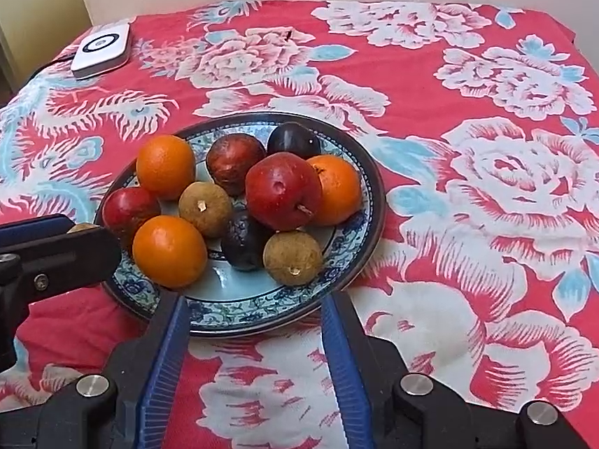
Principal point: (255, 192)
Prompt: where is the red apple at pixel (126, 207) relative to the camera? answer as x, y, z in millimetres, using x right, y down, z forward.
Response: -63, 7, 199

